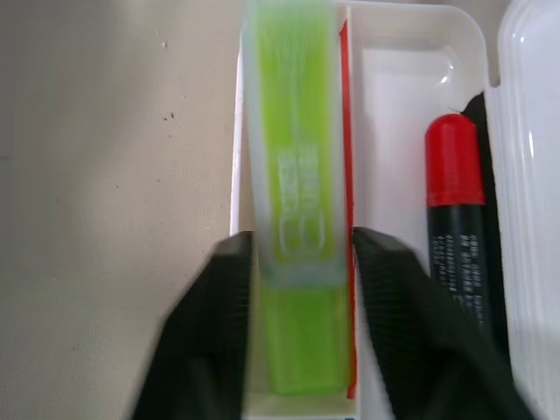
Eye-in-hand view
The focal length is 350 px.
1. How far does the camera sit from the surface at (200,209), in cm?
13.2 cm
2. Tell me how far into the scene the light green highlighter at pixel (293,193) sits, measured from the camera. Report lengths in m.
0.090 m
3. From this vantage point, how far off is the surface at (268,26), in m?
0.088 m
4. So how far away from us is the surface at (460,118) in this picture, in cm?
12.2 cm
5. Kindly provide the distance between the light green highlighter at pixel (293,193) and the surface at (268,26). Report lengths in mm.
43 mm
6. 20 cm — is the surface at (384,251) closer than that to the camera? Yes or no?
yes
